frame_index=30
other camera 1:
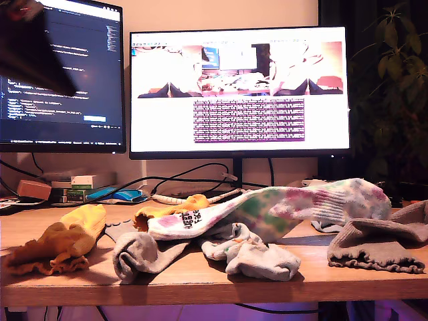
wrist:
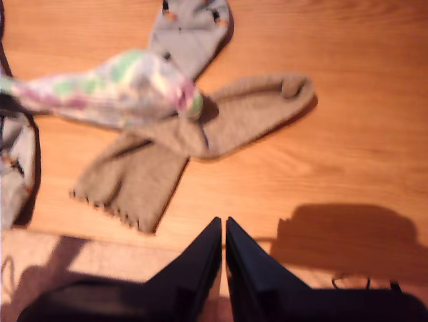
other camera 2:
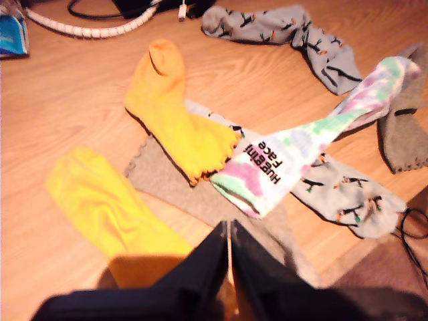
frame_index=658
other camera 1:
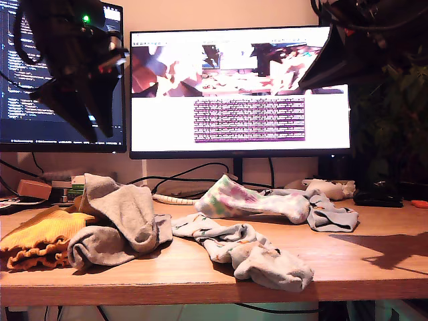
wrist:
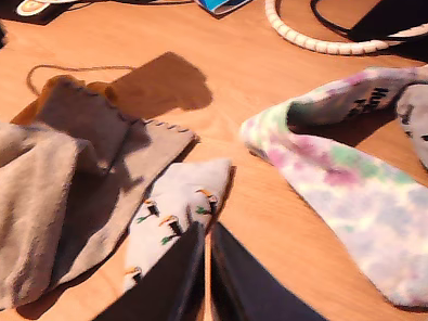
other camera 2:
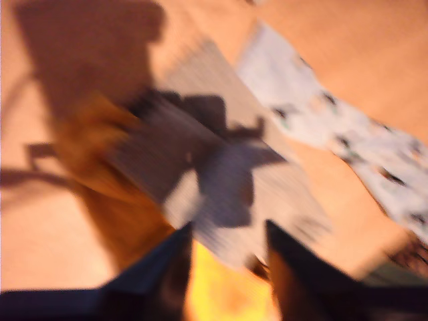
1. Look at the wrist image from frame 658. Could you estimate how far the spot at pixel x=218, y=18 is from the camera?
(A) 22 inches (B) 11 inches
A
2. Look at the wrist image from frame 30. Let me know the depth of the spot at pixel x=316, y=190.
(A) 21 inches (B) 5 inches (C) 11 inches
C
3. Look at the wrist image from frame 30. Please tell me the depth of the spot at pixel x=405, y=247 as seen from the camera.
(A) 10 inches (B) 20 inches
A
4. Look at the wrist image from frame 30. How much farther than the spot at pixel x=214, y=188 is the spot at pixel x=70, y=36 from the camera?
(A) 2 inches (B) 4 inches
A
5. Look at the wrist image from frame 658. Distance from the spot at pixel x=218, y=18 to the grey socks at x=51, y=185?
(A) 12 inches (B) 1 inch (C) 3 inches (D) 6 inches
A
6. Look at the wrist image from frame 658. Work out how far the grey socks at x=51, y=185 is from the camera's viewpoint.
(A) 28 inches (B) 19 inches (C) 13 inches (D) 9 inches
C
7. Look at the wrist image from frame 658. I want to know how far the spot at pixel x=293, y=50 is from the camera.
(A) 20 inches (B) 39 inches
A
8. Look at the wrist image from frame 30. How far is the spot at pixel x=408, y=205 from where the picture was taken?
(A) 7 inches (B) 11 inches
B
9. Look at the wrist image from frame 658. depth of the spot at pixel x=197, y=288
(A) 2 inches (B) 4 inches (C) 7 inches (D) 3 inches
B
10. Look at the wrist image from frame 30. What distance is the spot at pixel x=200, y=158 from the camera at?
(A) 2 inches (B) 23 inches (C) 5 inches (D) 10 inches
D
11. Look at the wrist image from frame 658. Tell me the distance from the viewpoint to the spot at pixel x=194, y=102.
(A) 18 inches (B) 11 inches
A
